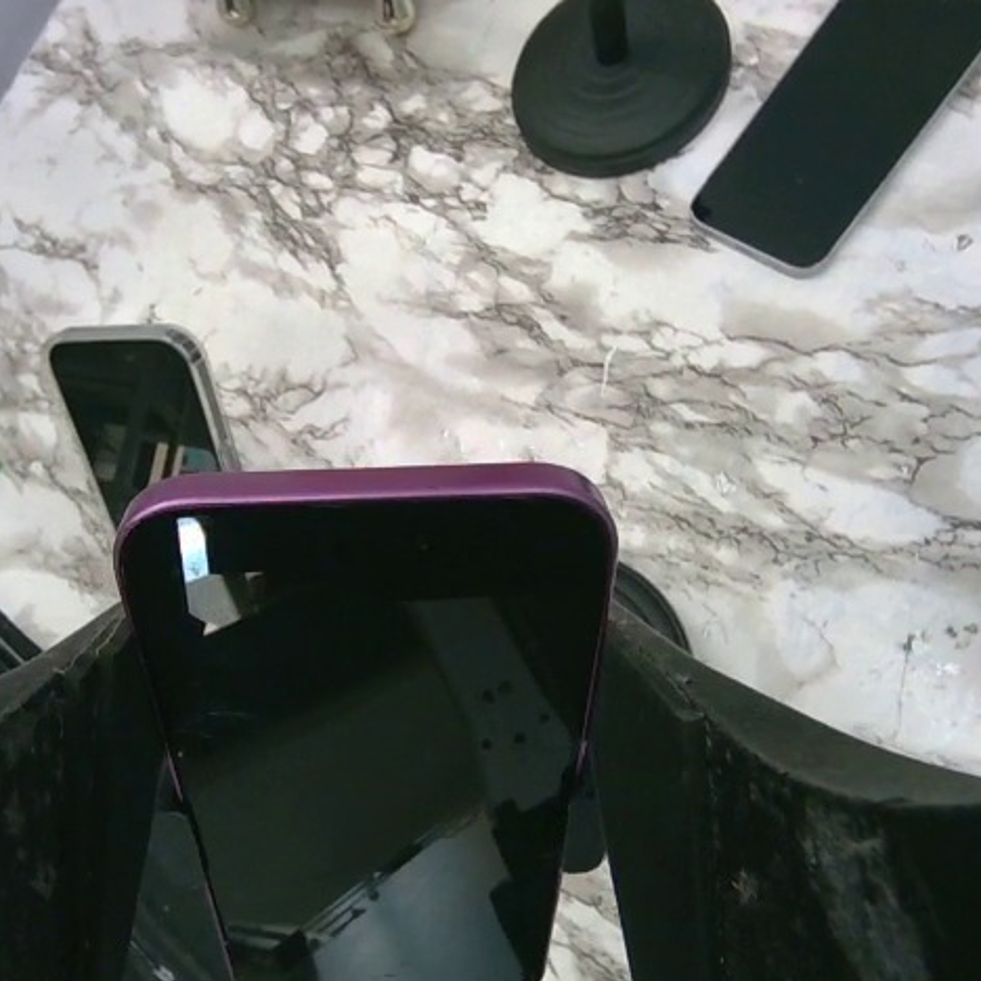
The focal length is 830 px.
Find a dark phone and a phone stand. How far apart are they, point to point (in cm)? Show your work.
Dark phone: at (137, 388), depth ≈ 31.4 cm
Phone stand: at (621, 78), depth ≈ 41.2 cm
Gap in the image plane ≈ 27.3 cm
Depth gap = 41.2 − 31.4 = 9.8 cm
Total distance = √(gap in the image plane² + depth gap²) = √(27.3² + 9.8²) = 29.0 cm
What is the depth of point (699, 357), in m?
0.389
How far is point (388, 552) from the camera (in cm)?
11.3
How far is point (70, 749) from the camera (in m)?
0.099
